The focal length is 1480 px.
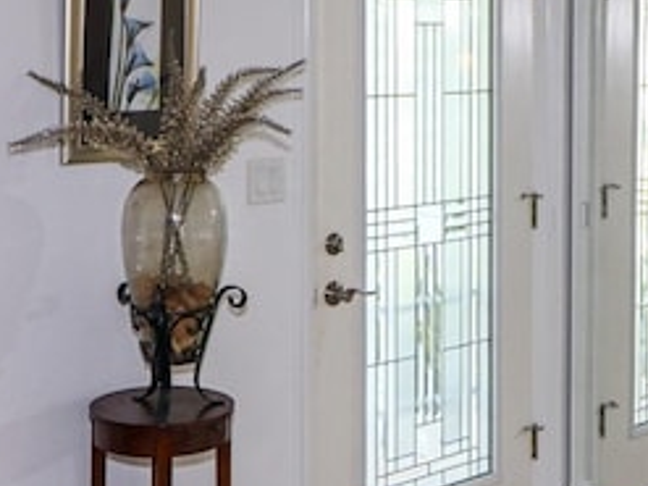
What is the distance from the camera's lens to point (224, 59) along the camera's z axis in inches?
145

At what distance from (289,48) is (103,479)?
1207 mm

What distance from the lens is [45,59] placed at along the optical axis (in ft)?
11.0

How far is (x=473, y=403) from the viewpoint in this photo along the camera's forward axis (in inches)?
174

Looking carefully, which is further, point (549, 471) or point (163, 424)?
point (549, 471)

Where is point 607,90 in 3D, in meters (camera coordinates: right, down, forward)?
(0.87, -0.47, 4.55)

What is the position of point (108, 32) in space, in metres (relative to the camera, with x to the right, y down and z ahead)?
(-0.49, -0.48, 3.41)

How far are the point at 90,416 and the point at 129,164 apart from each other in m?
0.57

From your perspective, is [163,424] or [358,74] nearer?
[163,424]

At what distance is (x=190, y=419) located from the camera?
3.21 metres

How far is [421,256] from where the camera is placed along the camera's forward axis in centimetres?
423

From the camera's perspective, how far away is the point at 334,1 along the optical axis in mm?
3926

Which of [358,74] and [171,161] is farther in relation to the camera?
[358,74]

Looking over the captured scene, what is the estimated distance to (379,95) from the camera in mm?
4068

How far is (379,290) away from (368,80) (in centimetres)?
58

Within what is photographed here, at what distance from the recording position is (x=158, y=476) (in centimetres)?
318

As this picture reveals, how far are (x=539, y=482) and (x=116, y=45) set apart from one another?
2.06 metres

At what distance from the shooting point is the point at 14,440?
11.0 feet

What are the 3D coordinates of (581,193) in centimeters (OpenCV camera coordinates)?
(80, -16, 461)

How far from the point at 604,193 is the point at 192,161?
181 centimetres

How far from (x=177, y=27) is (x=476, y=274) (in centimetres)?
131
